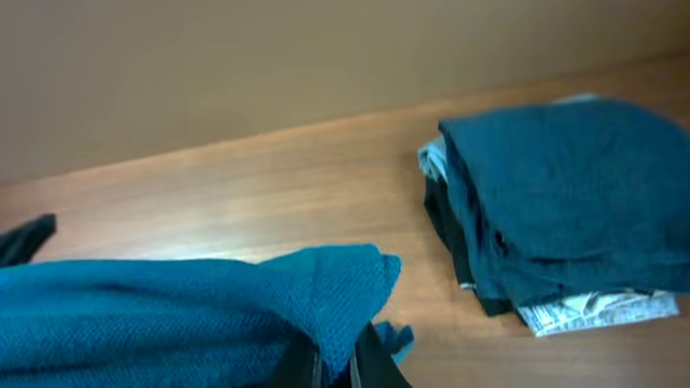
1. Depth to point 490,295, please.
approximately 39 centimetres
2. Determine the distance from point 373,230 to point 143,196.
approximately 45 centimetres
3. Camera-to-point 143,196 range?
approximately 67 centimetres
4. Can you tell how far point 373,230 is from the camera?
approximately 52 centimetres
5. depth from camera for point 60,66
approximately 51 centimetres
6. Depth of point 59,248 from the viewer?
approximately 66 centimetres
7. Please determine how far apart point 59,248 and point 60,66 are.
approximately 35 centimetres
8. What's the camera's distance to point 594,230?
approximately 35 centimetres
